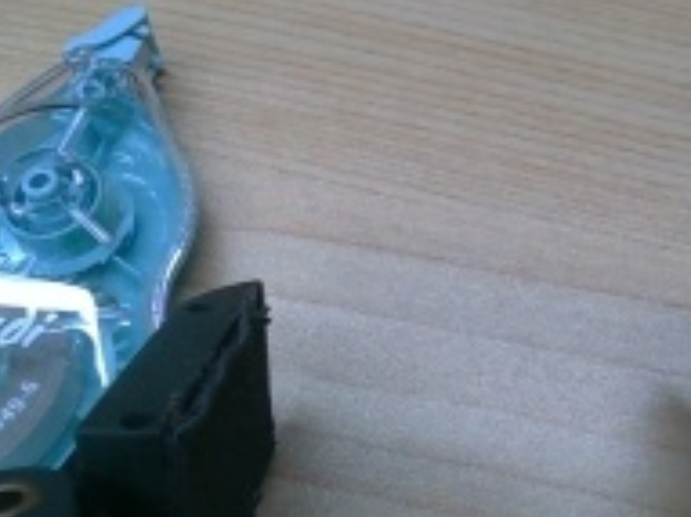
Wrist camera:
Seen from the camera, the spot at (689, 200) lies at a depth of 4.9 inches.
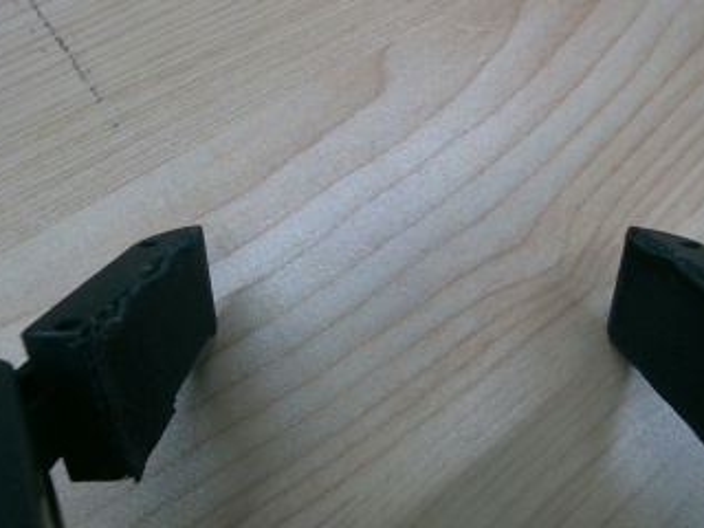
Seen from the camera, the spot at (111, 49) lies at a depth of 5.5 inches.
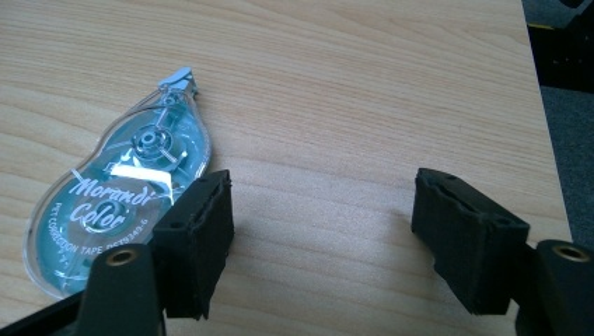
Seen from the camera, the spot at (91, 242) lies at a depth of 3.5 inches.
